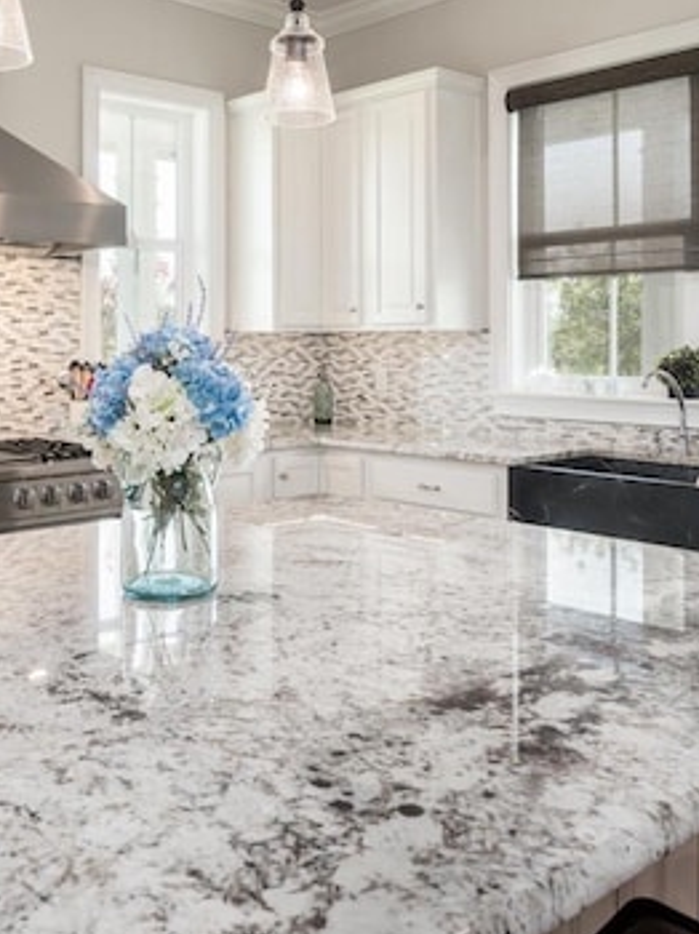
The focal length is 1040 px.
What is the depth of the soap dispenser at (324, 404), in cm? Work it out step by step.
Edges: (323, 373), (323, 428)
Actual size ≈ 26.3 cm
Size in the image = 428 − 373 = 55 px
Distance = focal length × actual size ÷ size in the image = 1040 × 26.3 ÷ 55 = 497.3 cm
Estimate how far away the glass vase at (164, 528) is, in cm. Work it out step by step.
Edges: (170, 477), (170, 602)
Actual size ≈ 19.1 cm
Size in the image = 602 − 477 = 125 px
Distance = focal length × actual size ÷ size in the image = 1040 × 19.1 ÷ 125 = 158.9 cm
